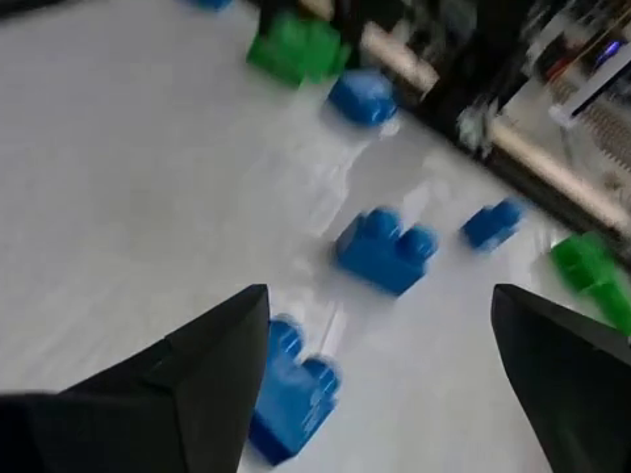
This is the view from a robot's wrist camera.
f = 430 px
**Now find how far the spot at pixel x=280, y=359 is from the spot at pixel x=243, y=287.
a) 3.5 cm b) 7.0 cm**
b)

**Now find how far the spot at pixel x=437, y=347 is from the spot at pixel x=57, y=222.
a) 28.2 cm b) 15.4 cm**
a)

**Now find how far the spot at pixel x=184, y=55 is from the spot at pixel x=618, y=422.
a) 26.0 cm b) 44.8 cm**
b)

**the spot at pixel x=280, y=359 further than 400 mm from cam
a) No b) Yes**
a)

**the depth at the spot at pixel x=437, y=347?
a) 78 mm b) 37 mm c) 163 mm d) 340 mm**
d)

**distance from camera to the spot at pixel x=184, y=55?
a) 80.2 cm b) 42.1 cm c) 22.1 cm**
b)

